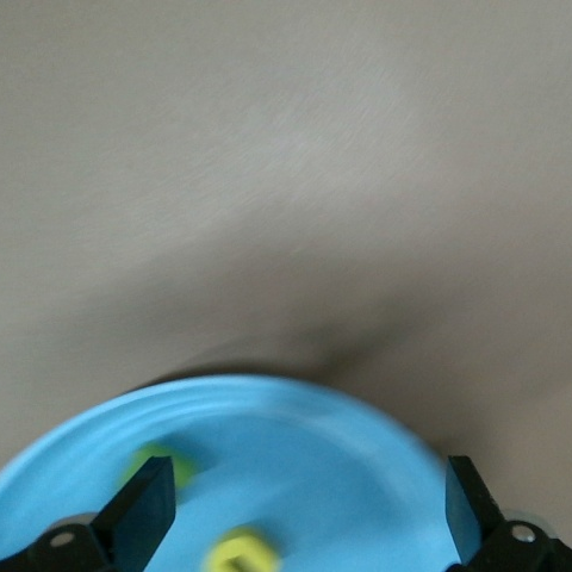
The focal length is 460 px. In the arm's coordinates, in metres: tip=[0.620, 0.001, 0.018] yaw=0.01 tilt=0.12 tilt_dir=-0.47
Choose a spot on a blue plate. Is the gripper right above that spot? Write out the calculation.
Blue plate: at (302, 464)
Spot straight below the gripper: (309, 439)
Gap right in the image ~ -0.003 m
Gap up in the image ~ -0.012 m
Image right, in the arm's axes = (cos(yaw), sin(yaw)) = (cos(0.01), sin(0.01)) = (1.000, 0.010)
Image up, in the arm's axes = (-sin(yaw), cos(yaw)) = (-0.010, 1.000)
Move = gap right * image right + gap up * image up = -0.003 * (1.000, 0.010) + (-0.012) * (-0.010, 1.000) = (-0.003, -0.012) m
New position = tip + move = (0.620, 0.001) + (-0.003, -0.012) = (0.617, -0.011) m
Distance to move = sqrt((-0.003)**2 + (-0.012)**2) = 0.012 m
Lined up (within 0.02 m)? 0.012 < 0.02, so yes
